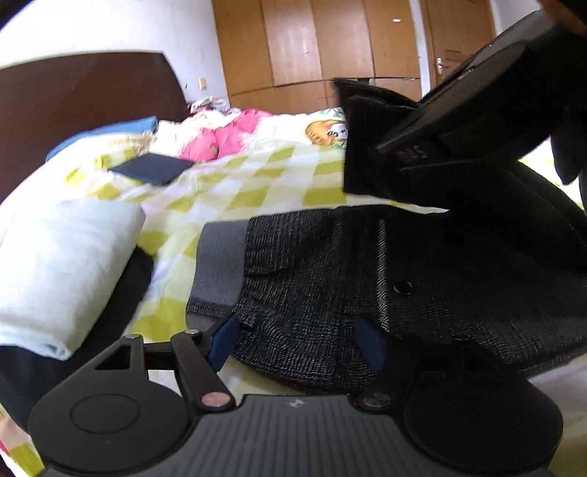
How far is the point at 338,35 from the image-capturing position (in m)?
1.633

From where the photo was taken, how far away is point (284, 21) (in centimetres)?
161.5

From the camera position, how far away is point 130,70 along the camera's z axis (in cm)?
84.3

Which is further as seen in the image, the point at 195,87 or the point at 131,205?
the point at 195,87

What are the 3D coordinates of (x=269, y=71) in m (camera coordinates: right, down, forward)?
(-0.215, -1.507, 1.897)

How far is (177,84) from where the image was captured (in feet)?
3.864

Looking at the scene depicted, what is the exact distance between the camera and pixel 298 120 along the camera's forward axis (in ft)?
2.771

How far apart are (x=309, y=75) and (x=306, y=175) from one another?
6.463 feet

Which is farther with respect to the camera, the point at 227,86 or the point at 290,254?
the point at 227,86

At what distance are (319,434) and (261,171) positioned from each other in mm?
463

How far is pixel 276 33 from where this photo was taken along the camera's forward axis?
1688 millimetres

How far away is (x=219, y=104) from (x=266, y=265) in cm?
164.4

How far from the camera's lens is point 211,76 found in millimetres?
1764

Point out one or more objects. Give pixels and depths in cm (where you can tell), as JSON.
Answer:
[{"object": "brown headboard", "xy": [84, 98], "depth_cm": 62.7}, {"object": "folded pale towel", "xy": [62, 264], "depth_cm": 18.8}, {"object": "black button", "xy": [401, 286]}, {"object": "grey waistband", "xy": [219, 264], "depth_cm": 19.7}]

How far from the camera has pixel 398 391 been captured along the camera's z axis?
0.205 feet

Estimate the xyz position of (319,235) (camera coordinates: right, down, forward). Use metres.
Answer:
(0.017, -0.013, 0.192)

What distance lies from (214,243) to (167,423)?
166 millimetres

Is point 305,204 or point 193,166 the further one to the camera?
point 193,166
